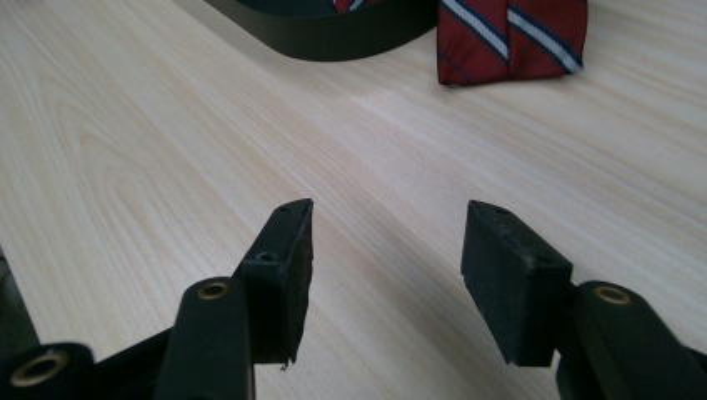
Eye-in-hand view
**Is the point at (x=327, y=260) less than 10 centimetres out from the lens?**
no

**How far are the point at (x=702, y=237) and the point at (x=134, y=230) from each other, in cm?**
That's roughly 23.9 centimetres.

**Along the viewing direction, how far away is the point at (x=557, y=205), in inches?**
Estimated at 5.5 inches.

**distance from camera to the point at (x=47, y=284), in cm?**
Roughly 18.4 centimetres.

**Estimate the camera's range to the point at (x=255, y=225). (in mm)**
It's roughly 167 millimetres from the lens.

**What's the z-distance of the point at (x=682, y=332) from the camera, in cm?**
Depth: 11.5 centimetres.

